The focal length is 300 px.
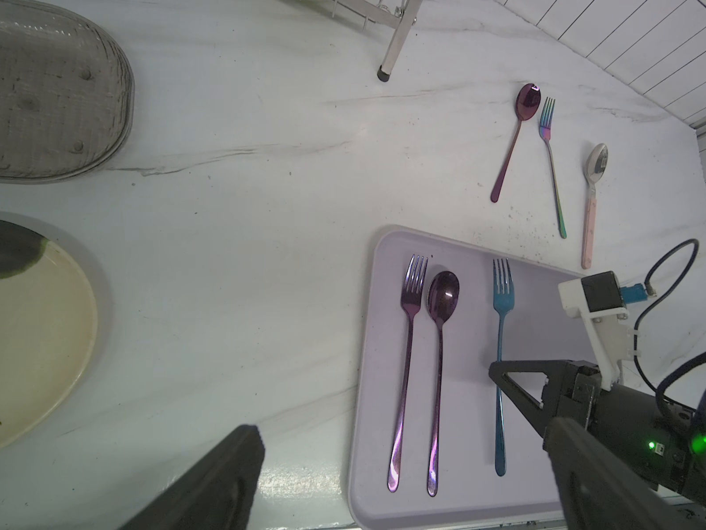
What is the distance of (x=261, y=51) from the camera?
1.089 ft

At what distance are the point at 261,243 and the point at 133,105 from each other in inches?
5.68

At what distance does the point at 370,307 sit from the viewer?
0.309 meters

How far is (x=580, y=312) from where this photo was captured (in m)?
0.225

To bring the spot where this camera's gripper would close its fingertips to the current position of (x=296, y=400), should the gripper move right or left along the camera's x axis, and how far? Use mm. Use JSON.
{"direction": "left", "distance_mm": 61}

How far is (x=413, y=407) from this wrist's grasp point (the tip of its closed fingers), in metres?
0.230

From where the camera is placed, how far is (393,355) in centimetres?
30.5

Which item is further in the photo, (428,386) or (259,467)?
(428,386)

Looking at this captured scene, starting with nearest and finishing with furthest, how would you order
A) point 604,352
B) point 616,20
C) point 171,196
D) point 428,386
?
point 604,352
point 171,196
point 428,386
point 616,20

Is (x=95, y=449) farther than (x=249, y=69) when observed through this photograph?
No

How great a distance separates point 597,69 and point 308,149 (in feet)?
2.019

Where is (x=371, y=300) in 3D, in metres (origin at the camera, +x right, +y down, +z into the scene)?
(0.022, 0.035, 0.306)

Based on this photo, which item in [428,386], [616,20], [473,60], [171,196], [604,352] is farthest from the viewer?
[616,20]

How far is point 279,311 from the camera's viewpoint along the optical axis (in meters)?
0.286

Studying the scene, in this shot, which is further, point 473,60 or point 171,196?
point 473,60

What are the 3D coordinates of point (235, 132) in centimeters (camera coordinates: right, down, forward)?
(-11.3, -12.2, 30.7)

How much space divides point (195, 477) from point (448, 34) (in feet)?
1.750

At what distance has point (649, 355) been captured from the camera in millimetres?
419

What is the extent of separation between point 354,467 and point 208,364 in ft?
0.508

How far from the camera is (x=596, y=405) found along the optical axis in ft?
0.705

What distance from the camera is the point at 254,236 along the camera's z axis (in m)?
0.293

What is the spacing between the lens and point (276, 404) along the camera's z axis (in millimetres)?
270

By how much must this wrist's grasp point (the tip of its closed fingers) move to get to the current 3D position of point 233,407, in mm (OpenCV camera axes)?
(-109, 62, 167)

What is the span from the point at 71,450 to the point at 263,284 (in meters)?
0.164

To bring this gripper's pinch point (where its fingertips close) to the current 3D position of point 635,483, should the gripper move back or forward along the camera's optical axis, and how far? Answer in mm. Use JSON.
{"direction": "back", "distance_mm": 38}

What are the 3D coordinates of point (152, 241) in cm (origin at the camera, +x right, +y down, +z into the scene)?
(-16.6, -1.8, 27.0)

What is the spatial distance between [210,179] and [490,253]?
0.325 metres
